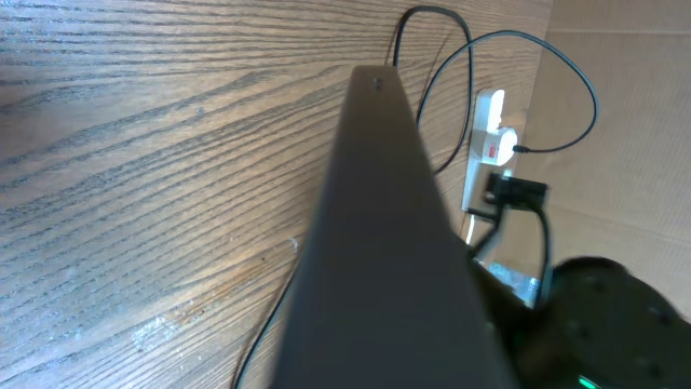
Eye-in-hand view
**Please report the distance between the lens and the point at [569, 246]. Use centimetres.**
82.8cm

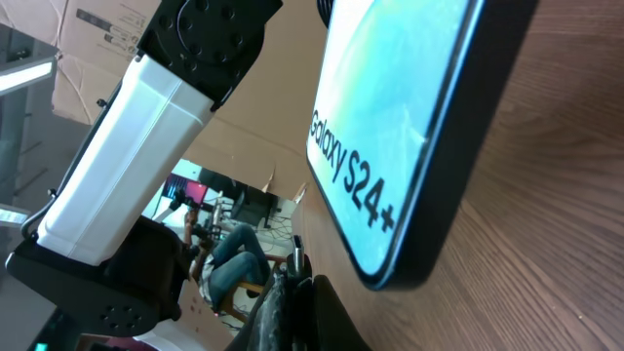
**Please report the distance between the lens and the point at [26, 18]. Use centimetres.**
67.1cm

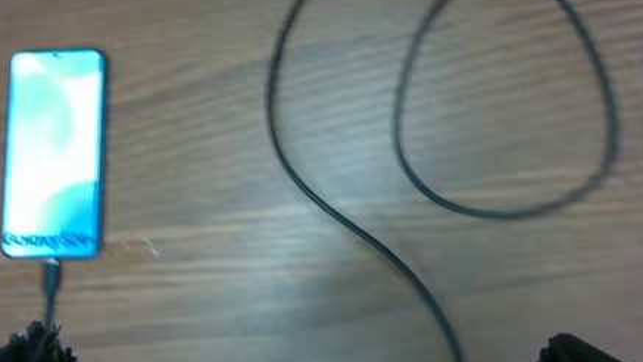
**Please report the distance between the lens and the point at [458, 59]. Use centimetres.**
35.1cm

